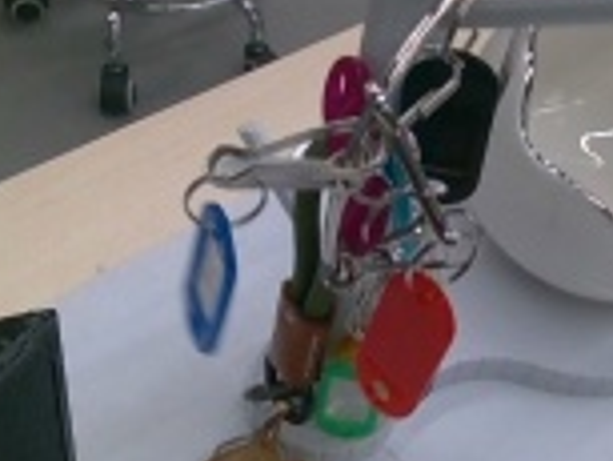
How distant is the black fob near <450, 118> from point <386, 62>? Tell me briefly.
I get 0.7in.
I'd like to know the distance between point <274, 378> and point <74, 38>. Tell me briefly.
They're about 47.2in apart.
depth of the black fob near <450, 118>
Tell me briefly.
That's 7.6in.
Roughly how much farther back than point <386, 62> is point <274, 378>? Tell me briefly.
It's 4.1in farther away.
